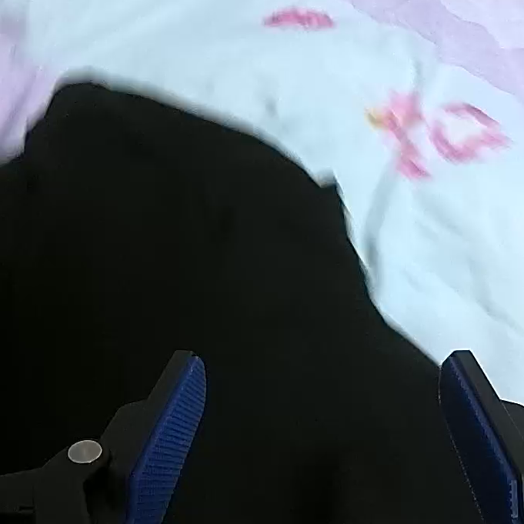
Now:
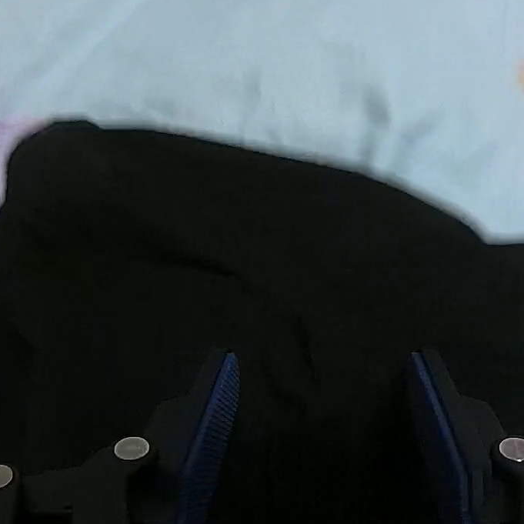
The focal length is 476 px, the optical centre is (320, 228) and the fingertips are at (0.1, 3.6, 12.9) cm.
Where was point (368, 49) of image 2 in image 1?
[280, 80]
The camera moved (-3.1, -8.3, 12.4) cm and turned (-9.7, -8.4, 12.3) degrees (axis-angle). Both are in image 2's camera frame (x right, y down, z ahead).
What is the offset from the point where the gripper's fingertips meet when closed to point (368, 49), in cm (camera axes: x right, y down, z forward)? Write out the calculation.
In image 1: (280, 80)
Lens distortion: too large to triangulate
Estimated depth ~ 20.0 cm
Right of the camera ~ 2.2 cm
Down from the camera ~ -8.0 cm
From the fingertips = (right, down, depth) - fingertips = (2.2, -8.0, 20.0) - (0.1, 3.6, 12.9) = (2.1, -11.6, 7.1) cm
If I closed now, would that point be between the fingertips? no
